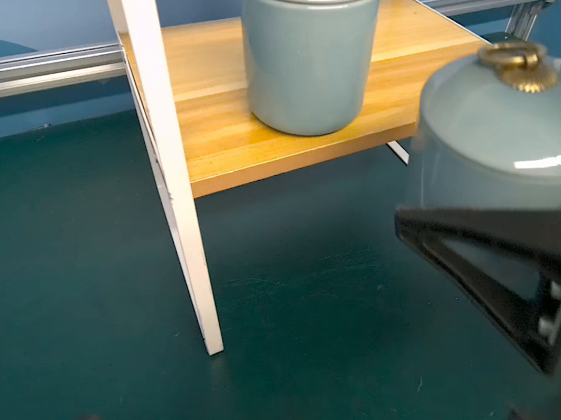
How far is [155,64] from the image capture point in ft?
0.53

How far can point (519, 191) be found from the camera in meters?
0.14

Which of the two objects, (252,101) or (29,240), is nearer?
(252,101)

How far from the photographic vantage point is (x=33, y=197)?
16.82 inches

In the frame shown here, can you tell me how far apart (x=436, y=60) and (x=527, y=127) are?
7.48 inches

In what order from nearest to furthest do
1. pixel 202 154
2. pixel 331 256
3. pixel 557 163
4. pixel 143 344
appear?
pixel 557 163, pixel 202 154, pixel 143 344, pixel 331 256

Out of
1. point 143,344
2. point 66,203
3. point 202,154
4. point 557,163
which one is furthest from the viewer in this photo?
point 66,203

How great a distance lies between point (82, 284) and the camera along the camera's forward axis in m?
0.36

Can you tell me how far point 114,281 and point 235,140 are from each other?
0.20 metres

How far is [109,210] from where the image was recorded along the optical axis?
16.28 inches

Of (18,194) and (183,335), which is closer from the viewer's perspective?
(183,335)

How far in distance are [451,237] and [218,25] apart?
0.877 feet

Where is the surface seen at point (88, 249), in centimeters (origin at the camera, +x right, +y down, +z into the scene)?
(-17.6, 3.3, 38.4)

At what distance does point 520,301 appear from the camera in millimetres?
156

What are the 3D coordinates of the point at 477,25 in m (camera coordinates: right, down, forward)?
(0.360, -0.313, 0.694)

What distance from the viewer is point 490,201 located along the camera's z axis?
0.470ft

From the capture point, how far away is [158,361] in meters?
0.32

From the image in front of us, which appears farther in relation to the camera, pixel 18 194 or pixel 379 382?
pixel 18 194

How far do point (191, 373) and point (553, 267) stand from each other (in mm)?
258

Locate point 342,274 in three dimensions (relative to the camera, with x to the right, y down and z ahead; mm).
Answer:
(57, 54, 363)

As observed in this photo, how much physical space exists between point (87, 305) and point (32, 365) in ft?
0.17

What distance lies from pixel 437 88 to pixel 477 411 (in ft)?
0.77

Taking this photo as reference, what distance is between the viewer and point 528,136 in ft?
0.43
